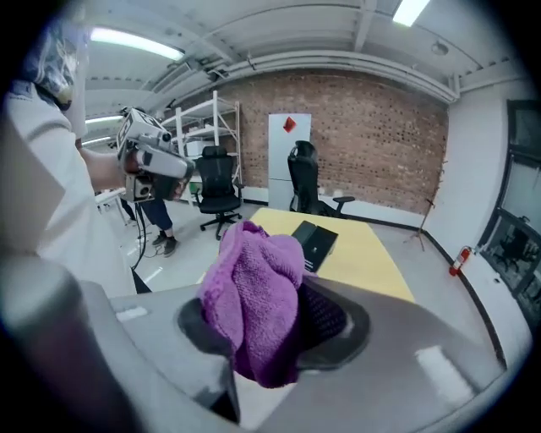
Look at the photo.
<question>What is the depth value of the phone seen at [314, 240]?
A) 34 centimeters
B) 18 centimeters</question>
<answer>A)</answer>
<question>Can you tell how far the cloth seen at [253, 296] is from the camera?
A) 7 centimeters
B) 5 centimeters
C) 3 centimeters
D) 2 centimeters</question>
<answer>A)</answer>
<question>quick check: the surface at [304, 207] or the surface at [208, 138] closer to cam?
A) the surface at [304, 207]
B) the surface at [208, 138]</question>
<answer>A)</answer>
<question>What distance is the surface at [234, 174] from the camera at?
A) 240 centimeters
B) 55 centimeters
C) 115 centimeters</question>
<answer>A)</answer>
